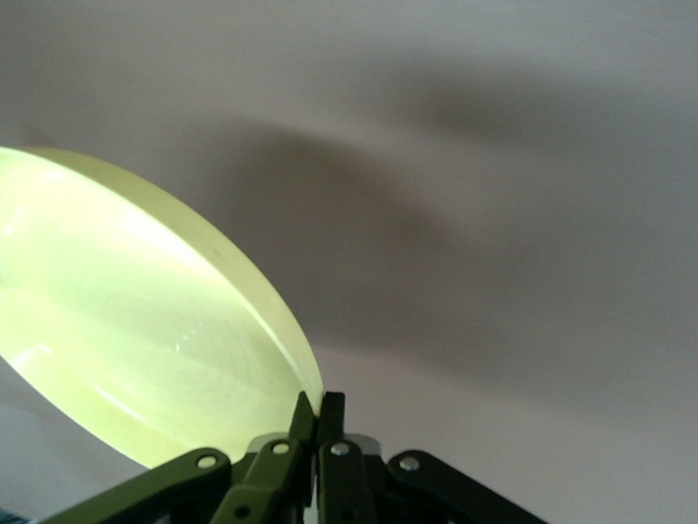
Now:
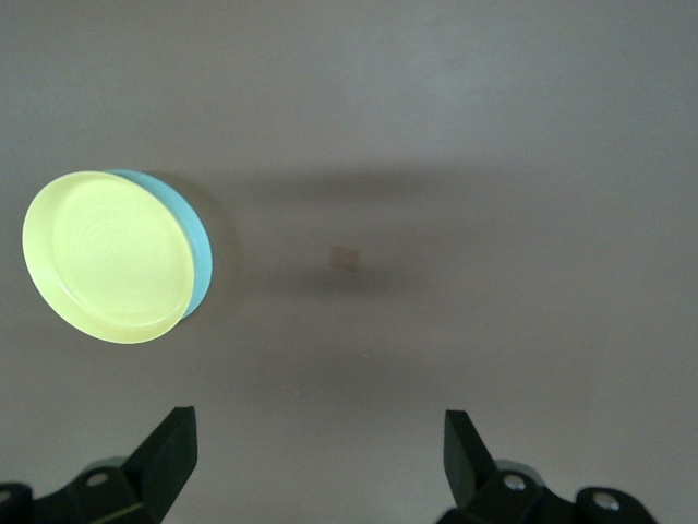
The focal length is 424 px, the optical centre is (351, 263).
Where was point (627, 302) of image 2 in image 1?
[341, 293]
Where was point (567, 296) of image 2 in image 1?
[276, 265]
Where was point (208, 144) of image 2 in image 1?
out of view
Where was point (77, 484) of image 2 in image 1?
on the gripper
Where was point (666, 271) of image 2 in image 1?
[387, 270]
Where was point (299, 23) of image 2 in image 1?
out of view
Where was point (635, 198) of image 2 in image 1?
[359, 168]
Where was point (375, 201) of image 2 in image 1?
[61, 82]
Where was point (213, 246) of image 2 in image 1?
out of view
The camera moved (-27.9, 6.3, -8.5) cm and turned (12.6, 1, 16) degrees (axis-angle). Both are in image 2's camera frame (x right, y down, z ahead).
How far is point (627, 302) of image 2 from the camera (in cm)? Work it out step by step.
Match in image 1: (341, 293)
Lens distortion: small
With the camera's turn undone = (341, 293) rotated by (-12.6, -1, -16) degrees = (355, 391)
Parallax in x = 355 - 627 = -272 px
Pixels from centre = 355 - 351 = 4 px
Depth = (focal length * move right - pixels from centre * move ahead) / parallax = (424 * (-27.9) - 4 * (-8.5)) / (-272) = (-11829.6 - (-34)) / (-272) = -11795.6 / (-272) = 43.4 cm
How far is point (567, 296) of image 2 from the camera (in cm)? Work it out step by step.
Match in image 1: (276, 265)
Lens distortion: small
With the camera's turn undone = (276, 265) rotated by (-12.6, -1, -16) degrees = (283, 382)
Parallax in x = 283 - 567 = -284 px
Pixels from centre = 283 - 351 = -68 px
Depth = (focal length * move right - pixels from centre * move ahead) / parallax = (424 * (-27.9) - (-68) * (-8.5)) / (-284) = (-11829.6 - 578) / (-284) = -12407.6 / (-284) = 43.7 cm
